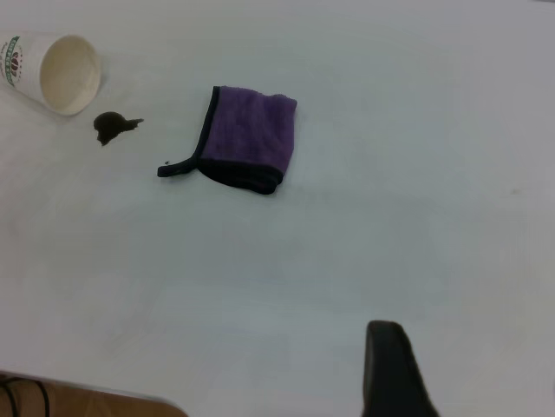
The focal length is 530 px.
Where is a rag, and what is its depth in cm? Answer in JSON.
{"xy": [247, 140], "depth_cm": 57.3}
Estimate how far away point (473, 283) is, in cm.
50.3
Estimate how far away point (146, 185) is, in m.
0.567
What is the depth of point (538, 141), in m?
0.578
